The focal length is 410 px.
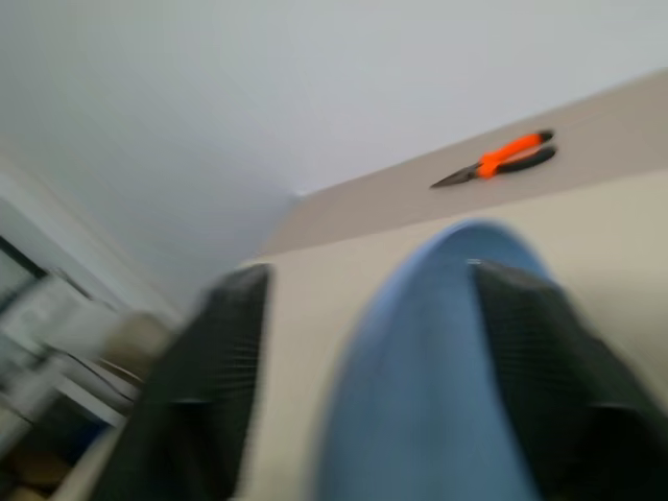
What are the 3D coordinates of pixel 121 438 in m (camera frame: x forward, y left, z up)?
(0.062, 0.032, -0.029)

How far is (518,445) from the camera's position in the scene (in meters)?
0.079

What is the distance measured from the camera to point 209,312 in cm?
7.5

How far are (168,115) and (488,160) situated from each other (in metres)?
0.650

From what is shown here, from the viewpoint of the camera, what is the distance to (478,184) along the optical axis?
50.4 cm

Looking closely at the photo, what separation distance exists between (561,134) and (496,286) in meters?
0.471

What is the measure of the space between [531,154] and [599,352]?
0.465 metres

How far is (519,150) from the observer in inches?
19.48

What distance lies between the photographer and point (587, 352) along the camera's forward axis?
0.217 feet

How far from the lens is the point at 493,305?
0.089 meters

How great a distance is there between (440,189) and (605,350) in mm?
504

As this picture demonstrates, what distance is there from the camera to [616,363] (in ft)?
0.215

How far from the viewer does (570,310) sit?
7.4 centimetres

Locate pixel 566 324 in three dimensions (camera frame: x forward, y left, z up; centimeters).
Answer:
(7.1, -4.1, -1.3)

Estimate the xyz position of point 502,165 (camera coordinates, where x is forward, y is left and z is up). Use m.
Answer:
(0.490, -0.208, 0.101)

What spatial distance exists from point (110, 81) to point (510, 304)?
97.3 cm

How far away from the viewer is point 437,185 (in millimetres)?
556
